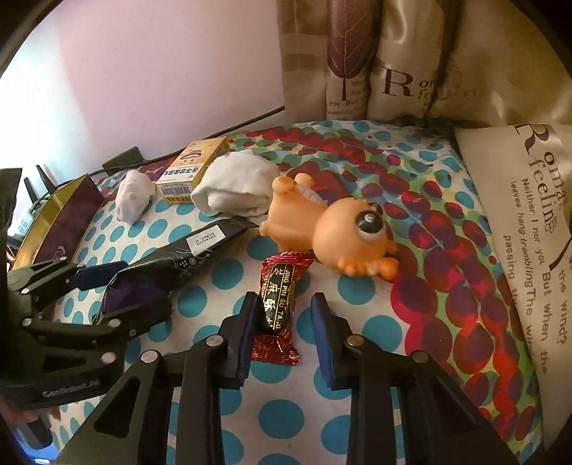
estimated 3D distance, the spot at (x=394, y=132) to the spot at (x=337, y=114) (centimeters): 8.2
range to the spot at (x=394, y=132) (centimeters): 24.7
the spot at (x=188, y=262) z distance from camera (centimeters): 13.3
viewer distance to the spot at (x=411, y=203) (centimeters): 16.7
